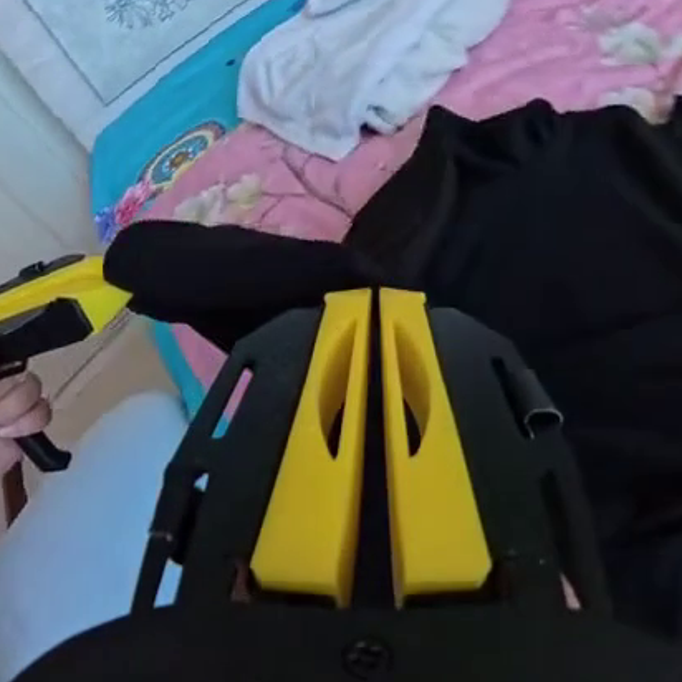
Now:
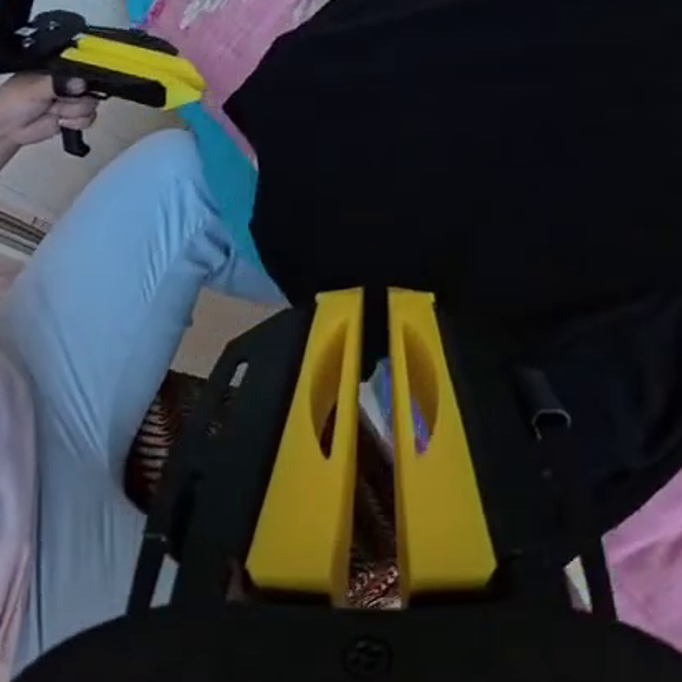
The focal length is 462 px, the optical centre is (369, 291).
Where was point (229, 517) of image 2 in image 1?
on the gripper
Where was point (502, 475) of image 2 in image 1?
on the gripper
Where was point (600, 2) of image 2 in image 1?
out of view
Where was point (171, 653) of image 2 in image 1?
on the gripper
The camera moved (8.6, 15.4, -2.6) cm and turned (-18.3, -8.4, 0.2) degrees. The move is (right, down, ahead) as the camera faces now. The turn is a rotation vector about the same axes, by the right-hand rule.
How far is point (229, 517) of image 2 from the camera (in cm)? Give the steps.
Match in image 1: it moves with the camera, so can't triangulate
Depth by eye ≈ 6.4 cm
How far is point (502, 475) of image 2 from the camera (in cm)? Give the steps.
Match in image 1: it moves with the camera, so can't triangulate
Depth by eye ≈ 7.0 cm
